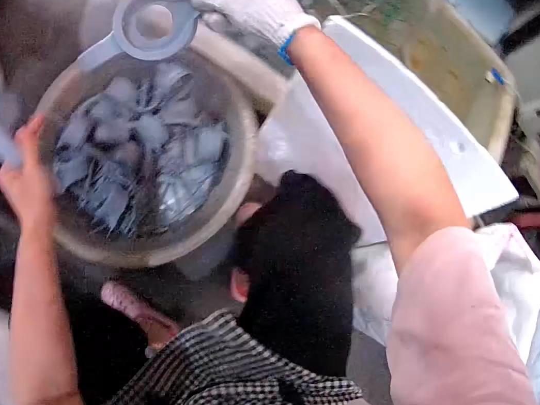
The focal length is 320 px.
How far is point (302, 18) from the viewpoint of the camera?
0.771 feet

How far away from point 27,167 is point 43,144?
49.5 centimetres

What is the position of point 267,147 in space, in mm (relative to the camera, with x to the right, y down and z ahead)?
(-5, -132, 754)

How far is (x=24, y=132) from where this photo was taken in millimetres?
267

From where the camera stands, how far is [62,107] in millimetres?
662

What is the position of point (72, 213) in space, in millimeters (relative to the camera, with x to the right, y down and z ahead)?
(-471, 23, 658)

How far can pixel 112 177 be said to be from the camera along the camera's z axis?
28.13 inches

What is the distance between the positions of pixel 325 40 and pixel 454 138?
295 mm

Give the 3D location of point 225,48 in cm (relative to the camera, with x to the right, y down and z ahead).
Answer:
(-8.6, -32.4, 60.7)

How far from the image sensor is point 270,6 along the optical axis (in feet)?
0.754

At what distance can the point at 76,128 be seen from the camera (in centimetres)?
67.7

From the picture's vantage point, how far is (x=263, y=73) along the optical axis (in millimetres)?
597

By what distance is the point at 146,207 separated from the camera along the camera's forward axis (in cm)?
74.8

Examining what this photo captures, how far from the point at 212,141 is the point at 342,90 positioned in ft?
1.932

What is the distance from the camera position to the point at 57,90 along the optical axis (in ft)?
2.165
